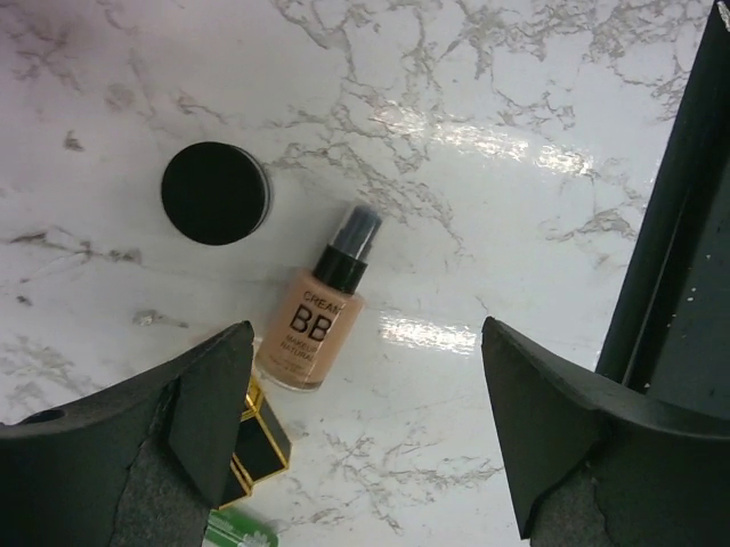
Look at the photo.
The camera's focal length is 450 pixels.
Figure out whether the beige bottle lies left or right of the hand.
a: left
b: right
a
Does the TCP fall short of the beige bottle after 20 mm along its heading?
a: No
b: Yes
b
